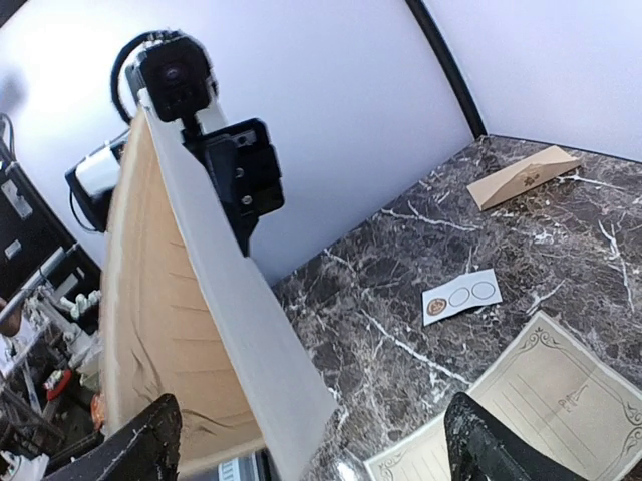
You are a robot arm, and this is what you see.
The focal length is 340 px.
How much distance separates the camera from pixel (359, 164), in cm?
79.1 cm
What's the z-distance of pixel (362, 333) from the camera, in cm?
50.7 cm
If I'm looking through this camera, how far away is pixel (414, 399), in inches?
14.3 in
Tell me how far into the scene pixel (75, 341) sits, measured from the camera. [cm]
110.2 cm
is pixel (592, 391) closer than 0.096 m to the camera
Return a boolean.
False
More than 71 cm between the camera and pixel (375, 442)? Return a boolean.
False
